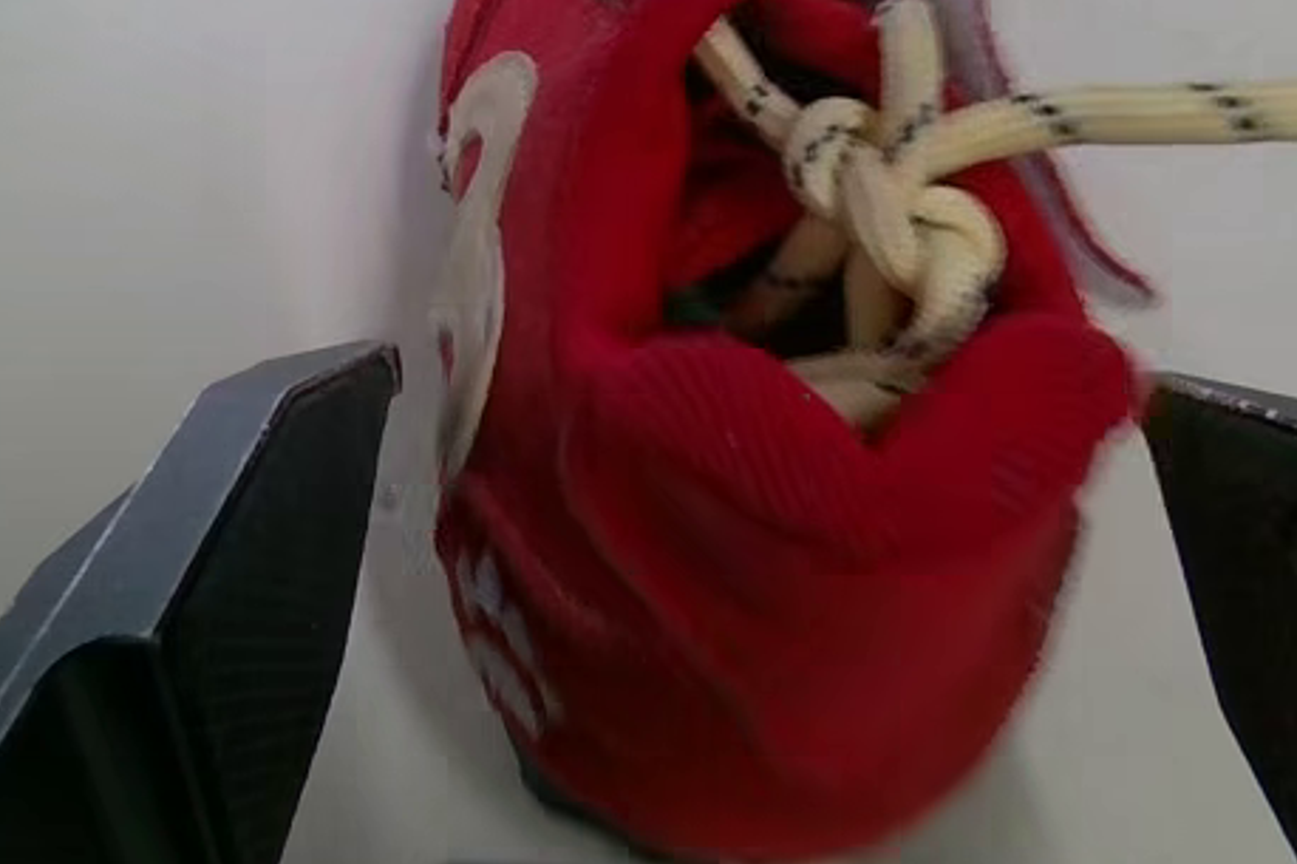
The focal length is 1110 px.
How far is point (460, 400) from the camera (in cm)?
9.6
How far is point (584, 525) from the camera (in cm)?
8.2
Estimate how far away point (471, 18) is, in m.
0.135
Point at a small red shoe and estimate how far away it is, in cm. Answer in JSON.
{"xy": [788, 392], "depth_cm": 7.5}
